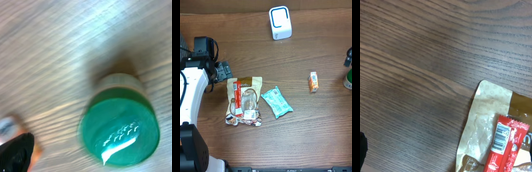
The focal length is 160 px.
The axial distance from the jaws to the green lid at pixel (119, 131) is 2.1 centimetres.
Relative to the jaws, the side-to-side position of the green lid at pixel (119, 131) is 0.8 centimetres right.
